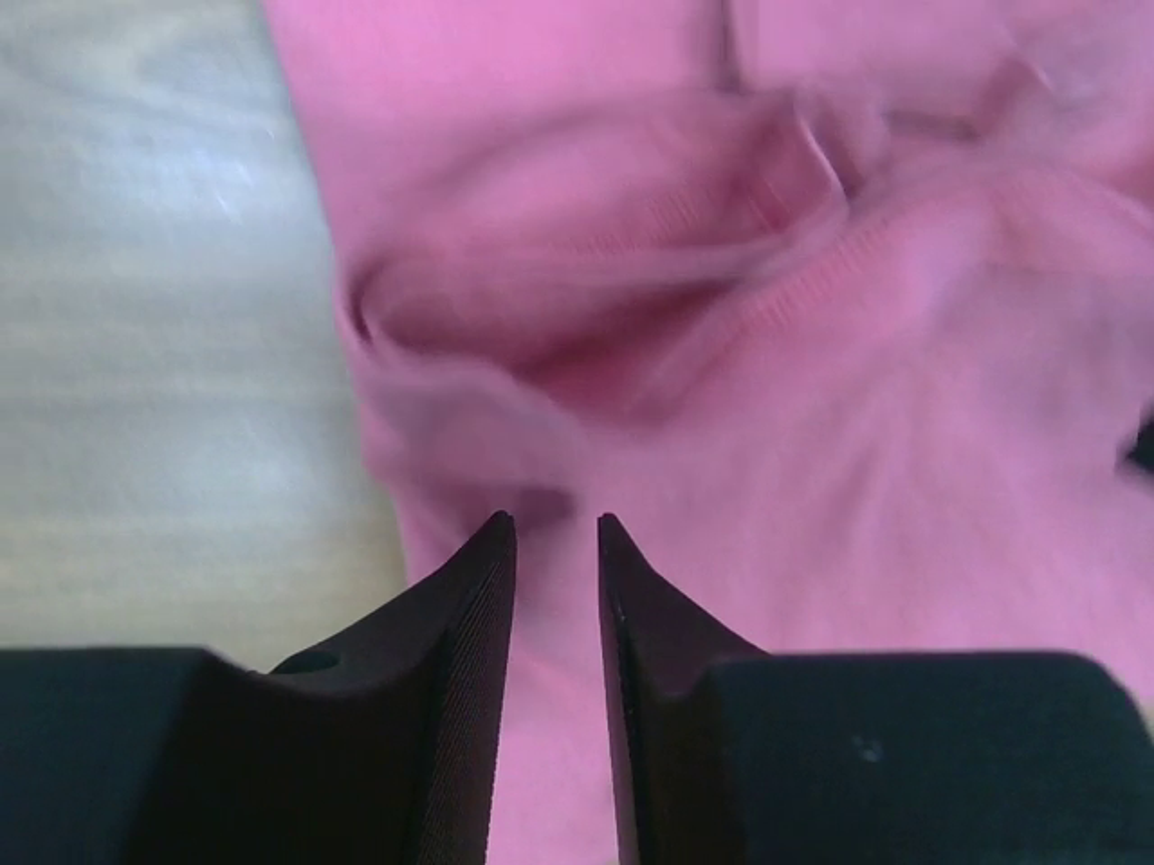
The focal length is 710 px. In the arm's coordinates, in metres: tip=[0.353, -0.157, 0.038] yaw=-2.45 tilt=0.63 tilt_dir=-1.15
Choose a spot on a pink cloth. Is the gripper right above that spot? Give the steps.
Pink cloth: pixel (776, 280)
Going straight down, the gripper lands at: (544, 494)
Offset right in the picture ≈ 0.049 m
Offset up in the picture ≈ 0.048 m
Picture right, in the arm's axes = (cos(yaw), sin(yaw)) = (cos(-2.45), sin(-2.45)) = (-0.770, -0.638)
Picture up, in the arm's axes = (-sin(yaw), cos(yaw)) = (0.638, -0.770)
Move = offset right × picture right + offset up × picture up = 0.049 × (-0.770, -0.638) + 0.048 × (0.638, -0.770) = (-0.007, -0.068) m
Goal = tip + move = (0.353, -0.157) + (-0.007, -0.068) = (0.346, -0.225) m
Distance to move = √((-0.007)² + (-0.068)²) = 0.068 m
Lined up (within 0.02 m)? 0.068 ≥ 0.02, so no
